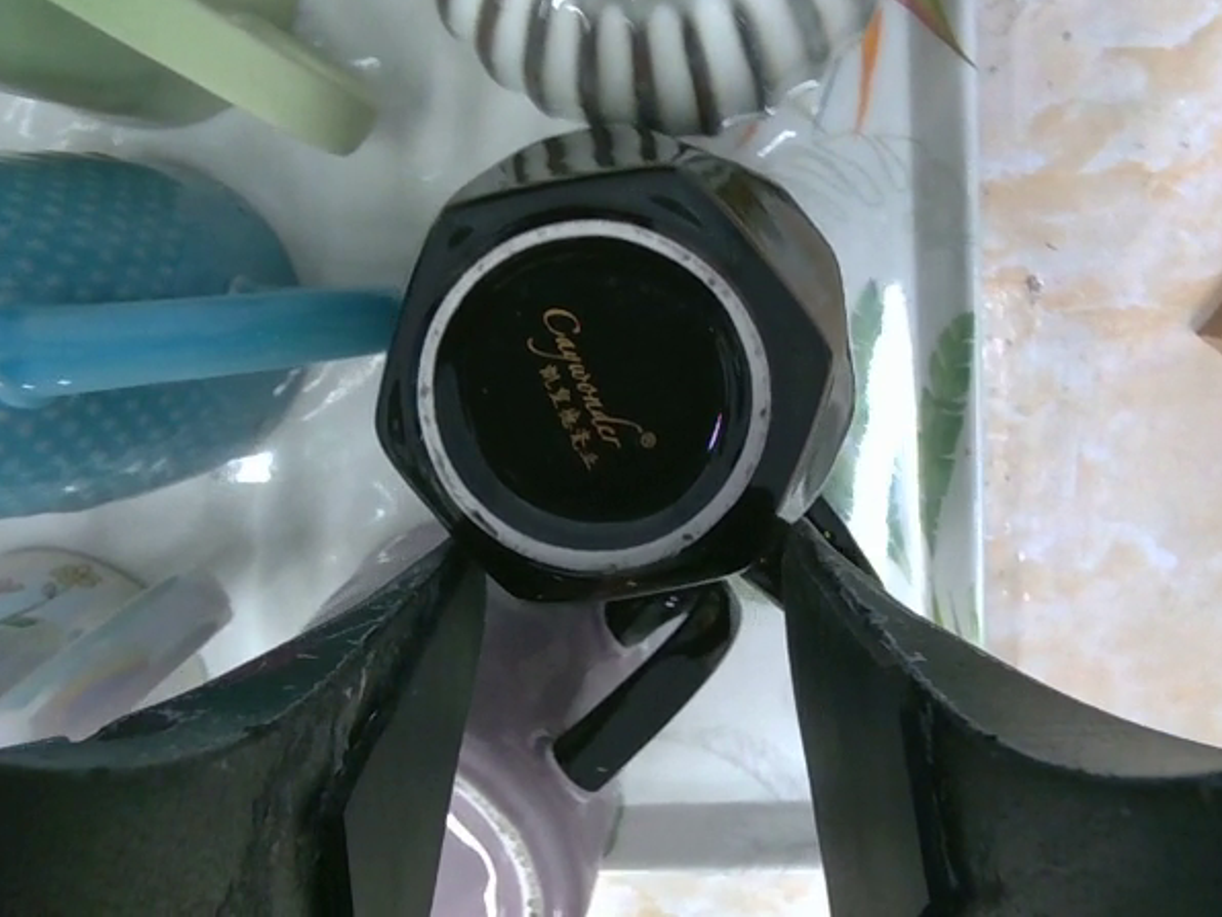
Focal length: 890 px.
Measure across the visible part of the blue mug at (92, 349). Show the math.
Actual size ≈ 7.4 cm
Edge pixels: (92, 156), (92, 505)
Size in pixels = 505 - 156 = 349 px
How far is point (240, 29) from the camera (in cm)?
16.7
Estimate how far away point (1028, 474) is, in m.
0.229
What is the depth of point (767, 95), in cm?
15.6
